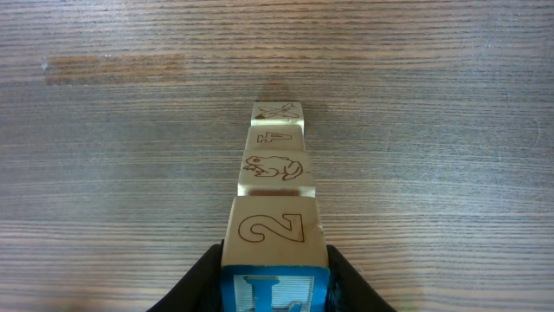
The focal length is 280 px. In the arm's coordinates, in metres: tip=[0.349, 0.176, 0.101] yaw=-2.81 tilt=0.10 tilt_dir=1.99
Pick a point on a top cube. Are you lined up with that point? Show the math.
Top cube: pixel (276, 294)
Where the gripper would land: (273, 258)
Offset right in the picture ≈ 0.002 m
Offset up in the picture ≈ 0.005 m, ignoring height (the point only appears below the landing spot because of the viewpoint)
Picture right, in the arm's axes = (cos(yaw), sin(yaw)) = (cos(-2.81), sin(-2.81)) = (-0.946, -0.326)
Picture up, in the arm's axes = (-sin(yaw), cos(yaw)) = (0.326, -0.946)
Move = offset right × picture right + offset up × picture up = 0.002 × (-0.946, -0.326) + 0.005 × (0.326, -0.946) = (0.000, -0.005) m
New position = tip + move = (0.349, 0.176) + (0.000, -0.005) = (0.349, 0.171) m
Distance to move = √(0.000² + (-0.005)²) = 0.005 m
Lined up (within 0.02 m)? 0.005 < 0.02, so yes
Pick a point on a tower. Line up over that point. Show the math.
Tower: pixel (276, 169)
Where the gripper would land: (273, 258)
Offset right in the picture ≈ 0.001 m
Offset up in the picture ≈ 0.016 m
Picture right, in the arm's axes = (cos(yaw), sin(yaw)) = (cos(-2.81), sin(-2.81)) = (-0.946, -0.326)
Picture up, in the arm's axes = (-sin(yaw), cos(yaw)) = (0.326, -0.946)
Move = offset right × picture right + offset up × picture up = 0.001 × (-0.946, -0.326) + 0.016 × (0.326, -0.946) = (0.004, -0.015) m
New position = tip + move = (0.349, 0.176) + (0.004, -0.015) = (0.353, 0.161) m
Distance to move = √(0.004² + (-0.015)²) = 0.016 m
Lined up to begin with (within 0.02 m)? 0.016 < 0.02, so yes
